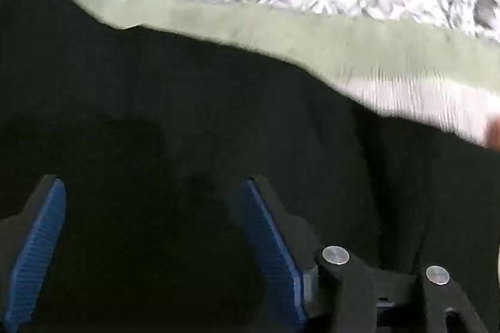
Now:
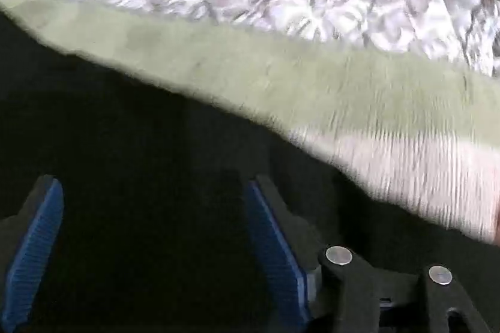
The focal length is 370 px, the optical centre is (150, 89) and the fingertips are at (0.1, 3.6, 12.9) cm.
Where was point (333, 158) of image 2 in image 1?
[348, 93]
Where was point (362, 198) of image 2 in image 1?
[375, 121]
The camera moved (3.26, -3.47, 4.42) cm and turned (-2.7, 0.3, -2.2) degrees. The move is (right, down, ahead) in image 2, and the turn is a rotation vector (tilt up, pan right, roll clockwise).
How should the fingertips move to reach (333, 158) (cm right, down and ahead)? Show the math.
Match in image 1: (348, 93)
Lens distortion: large, but it mostly cancels out here
With the camera's turn undone = (348, 93) rotated by (2.7, -0.3, 2.2) degrees = (346, 83)
Shift in y = 83 - 158 = -75 px
Pixels from centre = 83 - 89 = -6 px
Depth = (focal length × move down - pixels from centre × move ahead) / shift = (370 × (-3.47) - (-6) × 4.42) / (-75) = (-1283.9 - (-26.52)) / (-75) = -1257.38 / (-75) = 16.8 cm
Right of the camera ≈ 9.3 cm
Down from the camera ≈ 3.5 cm
From the fingertips = (right, down, depth) - fingertips = (9.3, 3.5, 16.8) - (0.1, 3.6, 12.9) = (9.2, -0.1, 3.9) cm
Between the fingers? no
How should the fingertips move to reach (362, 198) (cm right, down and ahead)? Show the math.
Match in image 1: (375, 121)
Lens distortion: too large to triangulate
Depth by eye ≈ 13.1 cm
Right of the camera ≈ 8.8 cm
Down from the camera ≈ 4.6 cm
From the fingertips = (right, down, depth) - fingertips = (8.8, 4.6, 13.1) - (0.1, 3.6, 12.9) = (8.7, 1.0, 0.2) cm
Between the fingers? no
